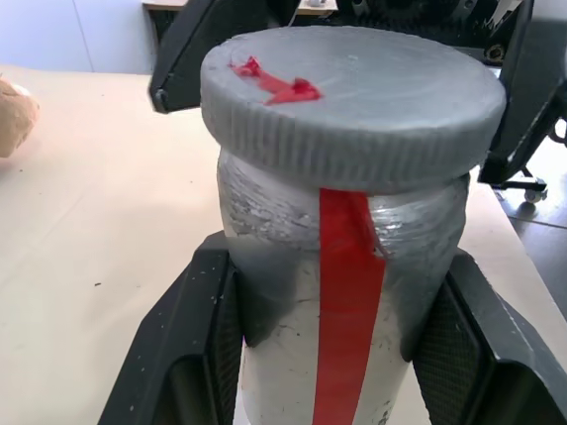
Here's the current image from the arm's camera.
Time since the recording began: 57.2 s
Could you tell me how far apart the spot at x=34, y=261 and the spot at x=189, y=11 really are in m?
Around 0.319 m
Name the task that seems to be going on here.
Gripping or opening a capped container.
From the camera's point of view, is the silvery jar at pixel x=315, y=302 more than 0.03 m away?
Yes
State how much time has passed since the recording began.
57.2 seconds have passed since the recording began.
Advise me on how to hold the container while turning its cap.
Grip the body firmly and keep it upright.
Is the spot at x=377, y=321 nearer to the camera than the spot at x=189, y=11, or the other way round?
The spot at x=377, y=321
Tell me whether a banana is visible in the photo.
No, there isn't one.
